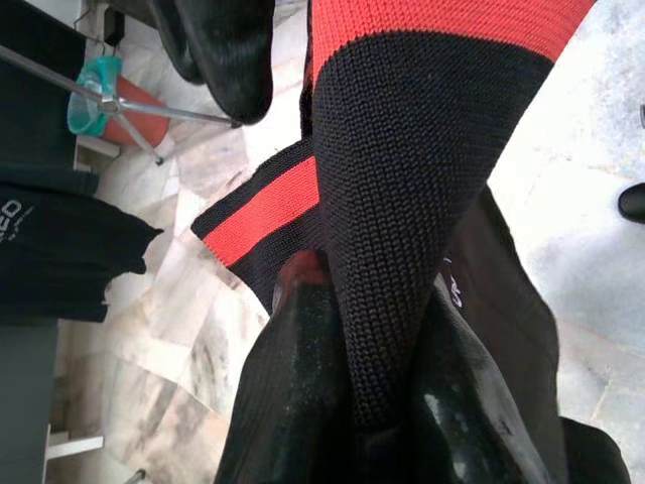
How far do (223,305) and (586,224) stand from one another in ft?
2.86

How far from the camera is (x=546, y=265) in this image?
70.3 centimetres

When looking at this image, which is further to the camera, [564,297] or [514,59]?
[564,297]

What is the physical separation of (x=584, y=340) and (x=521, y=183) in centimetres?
29.2

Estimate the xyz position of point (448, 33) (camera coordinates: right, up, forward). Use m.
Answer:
(0.019, 0.032, 0.062)

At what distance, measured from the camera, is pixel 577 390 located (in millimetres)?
645

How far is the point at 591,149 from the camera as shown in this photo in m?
0.70

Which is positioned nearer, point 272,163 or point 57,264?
point 272,163

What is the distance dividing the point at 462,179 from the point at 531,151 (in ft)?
2.61

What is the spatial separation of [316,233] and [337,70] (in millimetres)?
53

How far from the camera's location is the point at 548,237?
71.0 centimetres

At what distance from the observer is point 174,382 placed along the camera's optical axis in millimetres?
1172

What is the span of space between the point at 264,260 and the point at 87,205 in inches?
37.31

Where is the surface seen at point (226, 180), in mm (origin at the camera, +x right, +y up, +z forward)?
(-299, 173, 1207)

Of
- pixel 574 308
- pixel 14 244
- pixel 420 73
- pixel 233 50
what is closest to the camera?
pixel 420 73

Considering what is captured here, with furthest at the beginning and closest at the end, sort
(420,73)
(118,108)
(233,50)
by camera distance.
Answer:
(118,108), (233,50), (420,73)

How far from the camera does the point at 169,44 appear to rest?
5.42 inches

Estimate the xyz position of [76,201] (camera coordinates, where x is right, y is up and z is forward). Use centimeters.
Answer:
(-55.1, 8.3, 88.5)

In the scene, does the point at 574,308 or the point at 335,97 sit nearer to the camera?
the point at 335,97

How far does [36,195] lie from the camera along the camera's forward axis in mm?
829

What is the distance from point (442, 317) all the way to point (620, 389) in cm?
73.9

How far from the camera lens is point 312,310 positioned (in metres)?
0.06

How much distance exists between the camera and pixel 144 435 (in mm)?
1207
